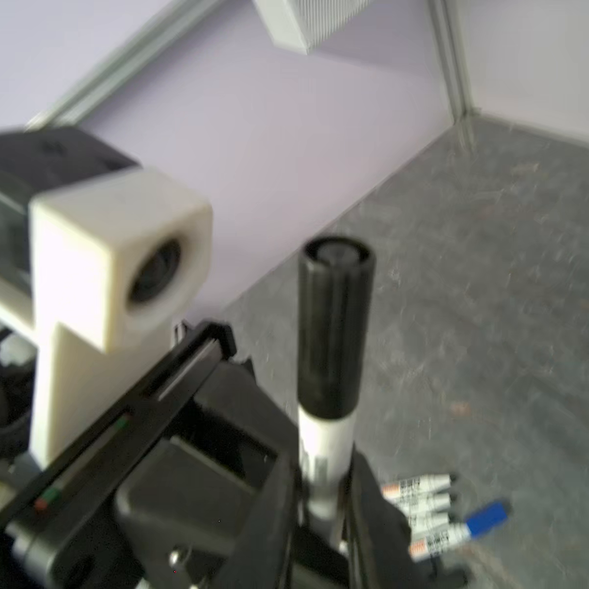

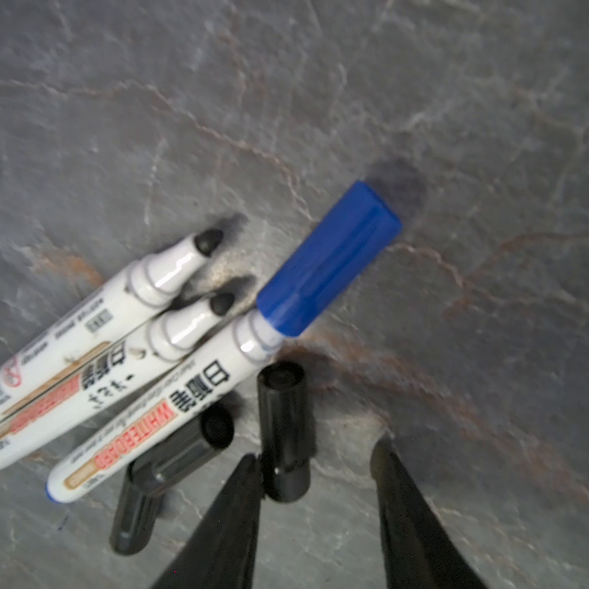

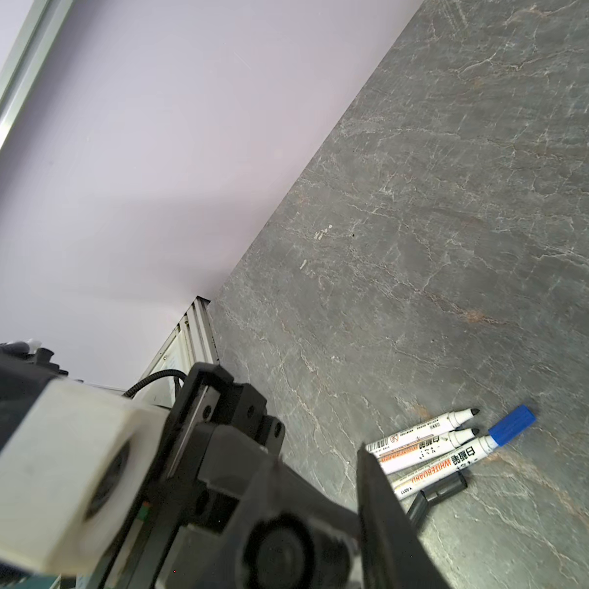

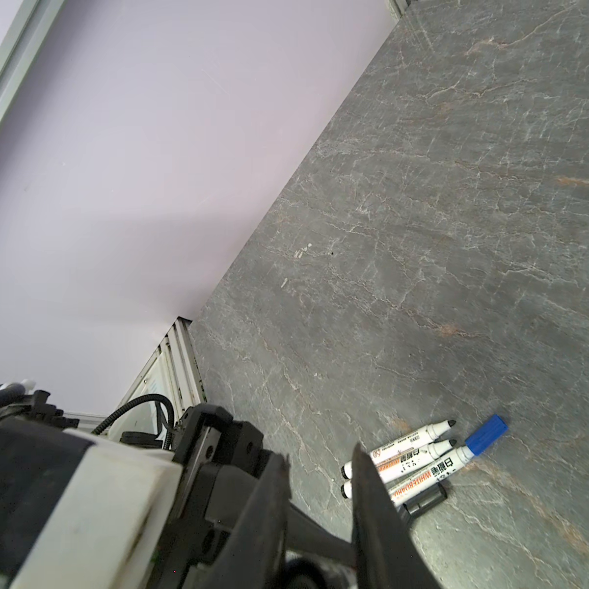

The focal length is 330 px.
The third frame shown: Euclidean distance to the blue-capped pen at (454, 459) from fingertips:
22.9 centimetres
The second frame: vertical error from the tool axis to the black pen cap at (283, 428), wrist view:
1.8 centimetres up
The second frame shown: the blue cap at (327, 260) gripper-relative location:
0.3 centimetres to the right; 6.1 centimetres up; 0.1 centimetres forward
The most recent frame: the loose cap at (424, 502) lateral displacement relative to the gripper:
9.2 centimetres to the right
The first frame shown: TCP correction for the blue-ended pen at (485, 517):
14.4 centimetres to the right; 20.7 centimetres down
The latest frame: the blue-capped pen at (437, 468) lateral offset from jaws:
10.3 centimetres to the right
